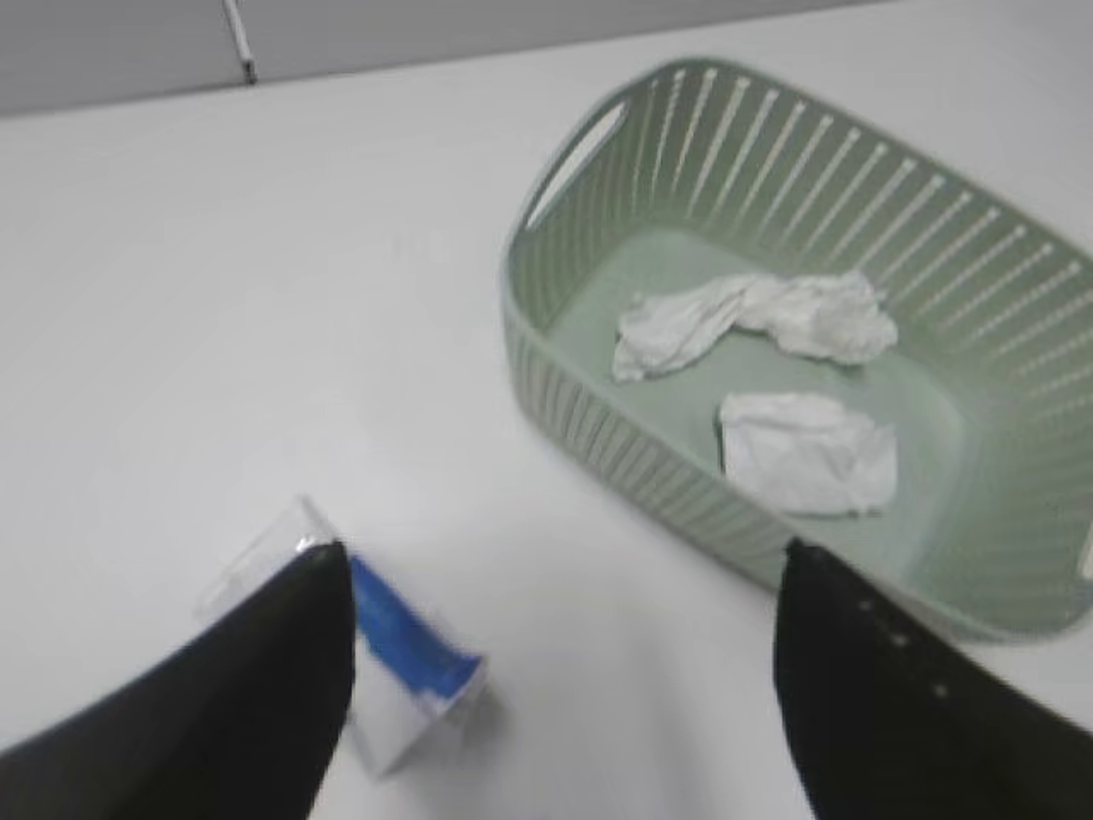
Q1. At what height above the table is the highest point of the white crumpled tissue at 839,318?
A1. Its top is 1.6 inches up.

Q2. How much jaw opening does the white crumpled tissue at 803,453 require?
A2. About 1.9 inches, judging by the image.

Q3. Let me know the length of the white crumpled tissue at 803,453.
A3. 2.8 inches or so.

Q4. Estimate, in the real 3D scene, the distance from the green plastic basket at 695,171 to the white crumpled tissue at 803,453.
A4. Looks like 4.8 inches.

